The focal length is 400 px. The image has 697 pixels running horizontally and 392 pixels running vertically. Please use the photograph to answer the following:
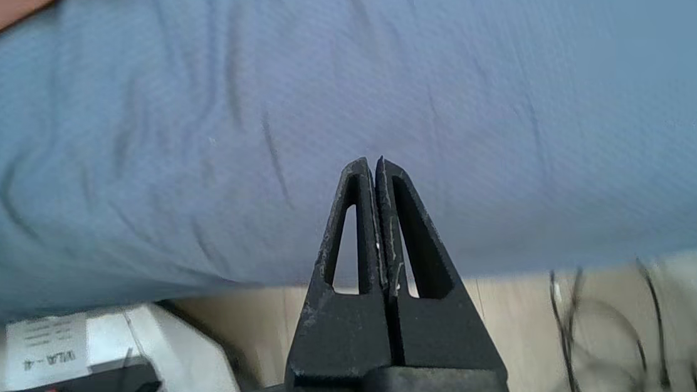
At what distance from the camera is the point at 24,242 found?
0.968 feet

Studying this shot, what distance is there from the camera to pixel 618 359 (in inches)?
34.75

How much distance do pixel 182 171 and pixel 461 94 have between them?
0.726 feet

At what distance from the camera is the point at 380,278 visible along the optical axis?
0.290 ft

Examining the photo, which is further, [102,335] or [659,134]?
[102,335]

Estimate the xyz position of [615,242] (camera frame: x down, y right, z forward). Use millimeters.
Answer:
(43, 252, 384)

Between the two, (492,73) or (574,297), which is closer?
(492,73)

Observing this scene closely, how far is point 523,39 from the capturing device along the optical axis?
0.328 meters

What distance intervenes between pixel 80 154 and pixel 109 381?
0.353 metres

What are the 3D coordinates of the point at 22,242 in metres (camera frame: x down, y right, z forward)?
(0.035, -0.247, 0.294)

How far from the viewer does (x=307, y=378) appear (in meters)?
0.069

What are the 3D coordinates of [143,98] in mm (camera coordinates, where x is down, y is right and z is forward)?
(-73, -153, 292)

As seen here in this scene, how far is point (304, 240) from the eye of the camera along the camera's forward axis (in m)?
0.330

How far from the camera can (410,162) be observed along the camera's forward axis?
31.0cm

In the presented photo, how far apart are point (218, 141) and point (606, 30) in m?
0.330

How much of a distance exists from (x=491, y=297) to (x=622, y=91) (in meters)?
0.620

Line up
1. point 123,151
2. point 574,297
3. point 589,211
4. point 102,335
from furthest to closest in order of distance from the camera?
point 574,297 → point 102,335 → point 589,211 → point 123,151

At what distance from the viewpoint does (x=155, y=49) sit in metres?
0.297

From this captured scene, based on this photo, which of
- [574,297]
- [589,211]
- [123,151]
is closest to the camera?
[123,151]

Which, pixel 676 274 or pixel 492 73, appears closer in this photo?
pixel 492 73

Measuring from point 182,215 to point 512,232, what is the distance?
0.266 m

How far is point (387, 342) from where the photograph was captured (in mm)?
75

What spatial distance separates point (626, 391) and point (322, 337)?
1086 mm
